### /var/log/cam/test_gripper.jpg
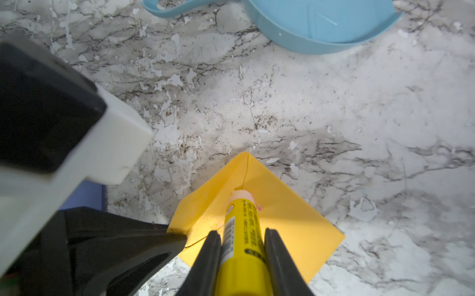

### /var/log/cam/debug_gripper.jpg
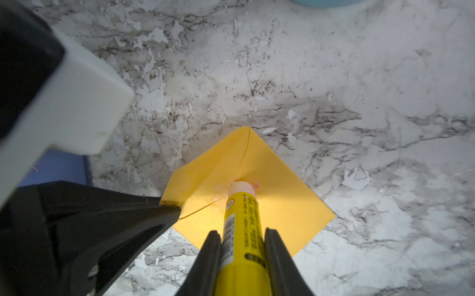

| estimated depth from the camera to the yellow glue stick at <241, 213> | 9 centimeters |
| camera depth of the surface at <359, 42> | 13 centimeters |
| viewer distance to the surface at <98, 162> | 14 centimeters |
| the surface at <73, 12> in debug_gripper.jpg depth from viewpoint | 13 centimeters |
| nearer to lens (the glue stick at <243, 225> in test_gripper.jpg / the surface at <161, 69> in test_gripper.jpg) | The glue stick at <243, 225> in test_gripper.jpg |
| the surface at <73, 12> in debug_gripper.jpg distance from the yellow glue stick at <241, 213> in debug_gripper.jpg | 19 centimeters |
